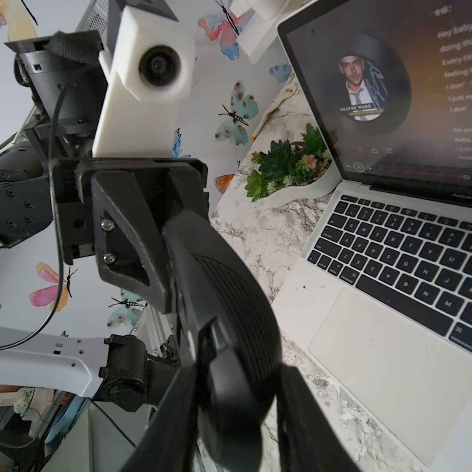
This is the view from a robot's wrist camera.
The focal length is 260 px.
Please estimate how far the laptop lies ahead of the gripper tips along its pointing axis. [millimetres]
133 mm.

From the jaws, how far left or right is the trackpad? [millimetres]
Right: 153 mm.

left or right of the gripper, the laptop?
Right.

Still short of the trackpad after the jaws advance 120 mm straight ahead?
No.

